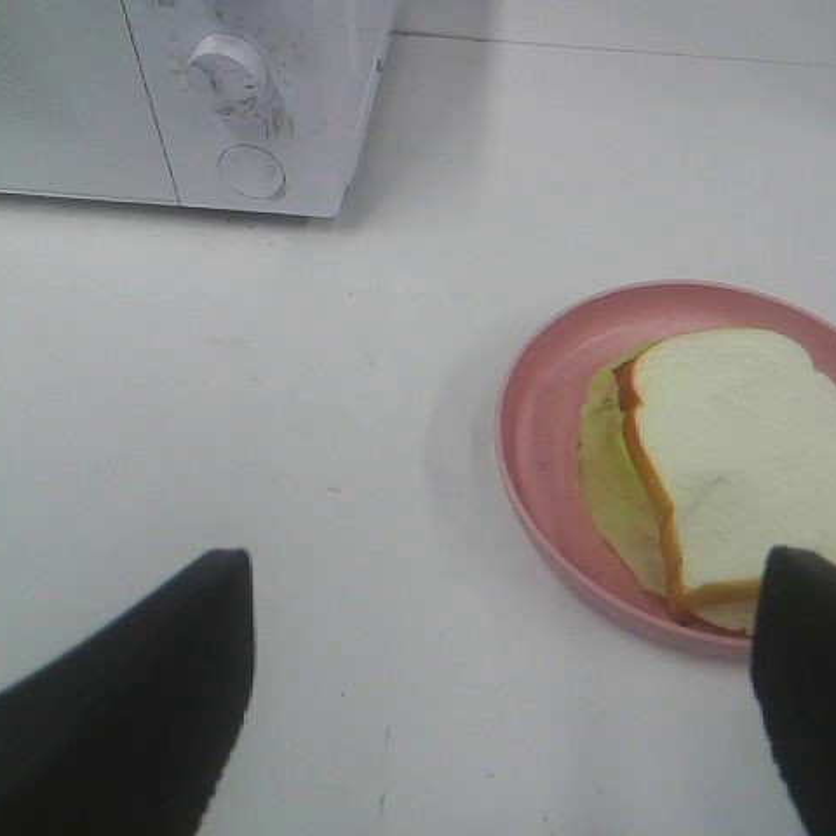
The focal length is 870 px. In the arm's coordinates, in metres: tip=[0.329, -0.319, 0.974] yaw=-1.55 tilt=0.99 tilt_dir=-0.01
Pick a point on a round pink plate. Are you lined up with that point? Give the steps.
Round pink plate: pixel (537, 436)
Spot straight below the gripper: below the picture
Gap right in the picture: about 0.035 m
Gap up in the picture: about 0.186 m
Picture right, in the arm's axes = (cos(yaw), sin(yaw)) = (cos(-1.55), sin(-1.55)) = (0.021, -1.000)
Picture up, in the arm's axes = (-sin(yaw), cos(yaw)) = (1.000, 0.021)
Move = gap right * picture right + gap up * picture up = 0.035 * (0.021, -1.000) + 0.186 * (1.000, 0.021) = (0.187, -0.031) m
New position = tip + move = (0.329, -0.319) + (0.187, -0.031) = (0.516, -0.350) m
Length of the move = sqrt(0.187^2 + (-0.031)^2) = 0.190 m
Lined up (within 0.02 m)? 0.190 >= 0.02, so no
